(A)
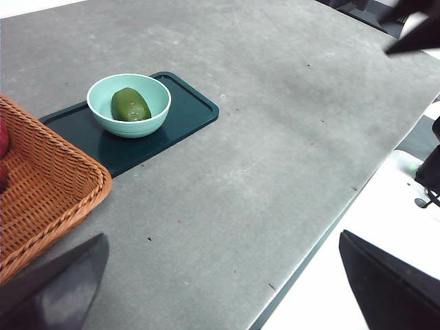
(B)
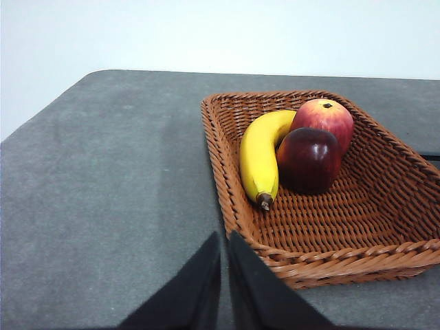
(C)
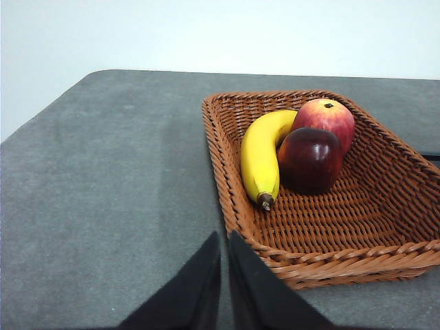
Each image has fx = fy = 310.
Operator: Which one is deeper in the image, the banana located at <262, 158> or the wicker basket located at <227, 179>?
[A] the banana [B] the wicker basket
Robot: [A]
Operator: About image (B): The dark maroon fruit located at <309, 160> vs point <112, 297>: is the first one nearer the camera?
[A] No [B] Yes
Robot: [A]
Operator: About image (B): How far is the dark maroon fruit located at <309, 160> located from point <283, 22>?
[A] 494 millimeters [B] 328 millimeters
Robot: [A]
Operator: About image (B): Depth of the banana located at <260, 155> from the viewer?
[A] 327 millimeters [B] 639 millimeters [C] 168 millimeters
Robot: [A]
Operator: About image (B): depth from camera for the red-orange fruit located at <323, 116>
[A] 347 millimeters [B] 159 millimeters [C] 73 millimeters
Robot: [A]
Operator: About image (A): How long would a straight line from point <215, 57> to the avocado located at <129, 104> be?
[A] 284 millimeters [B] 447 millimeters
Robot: [A]
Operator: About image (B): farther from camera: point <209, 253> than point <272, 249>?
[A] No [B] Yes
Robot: [A]
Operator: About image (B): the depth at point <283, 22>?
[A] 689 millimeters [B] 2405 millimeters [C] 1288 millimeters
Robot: [A]
